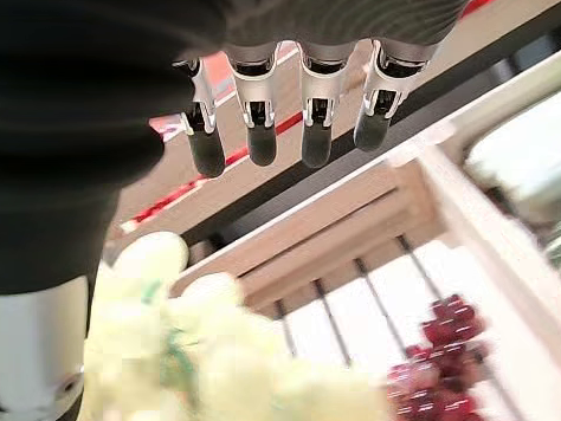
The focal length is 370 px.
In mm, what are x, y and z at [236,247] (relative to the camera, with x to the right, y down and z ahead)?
(-64, 53, 522)

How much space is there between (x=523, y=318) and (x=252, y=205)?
1.252ft

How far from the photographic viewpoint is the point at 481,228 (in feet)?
1.442

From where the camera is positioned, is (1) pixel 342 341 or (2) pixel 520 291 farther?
(1) pixel 342 341

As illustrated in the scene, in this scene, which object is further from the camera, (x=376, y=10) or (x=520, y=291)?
(x=520, y=291)

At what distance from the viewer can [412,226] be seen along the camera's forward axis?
568 mm

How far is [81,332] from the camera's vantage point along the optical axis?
8.5 centimetres

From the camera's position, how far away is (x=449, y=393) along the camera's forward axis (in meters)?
0.385

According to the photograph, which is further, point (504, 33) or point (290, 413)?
point (504, 33)

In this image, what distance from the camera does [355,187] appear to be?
497mm

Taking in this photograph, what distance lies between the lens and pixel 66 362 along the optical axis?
8.4 cm

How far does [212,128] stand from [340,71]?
6.1 cm

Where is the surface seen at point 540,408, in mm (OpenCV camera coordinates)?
(280, 213, 377)

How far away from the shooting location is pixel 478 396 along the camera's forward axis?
40.8 cm

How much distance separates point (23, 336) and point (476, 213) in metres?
0.452

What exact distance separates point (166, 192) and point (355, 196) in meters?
0.260

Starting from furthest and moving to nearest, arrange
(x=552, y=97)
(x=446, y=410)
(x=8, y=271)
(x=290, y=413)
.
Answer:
(x=552, y=97) → (x=446, y=410) → (x=290, y=413) → (x=8, y=271)

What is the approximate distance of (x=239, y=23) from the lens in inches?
2.87

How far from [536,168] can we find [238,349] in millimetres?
452

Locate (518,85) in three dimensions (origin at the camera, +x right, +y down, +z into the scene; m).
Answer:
(0.280, -0.145, 0.461)

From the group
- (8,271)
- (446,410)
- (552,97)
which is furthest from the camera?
(552,97)

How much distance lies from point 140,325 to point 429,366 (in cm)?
38.8

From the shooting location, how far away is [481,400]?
0.405 m
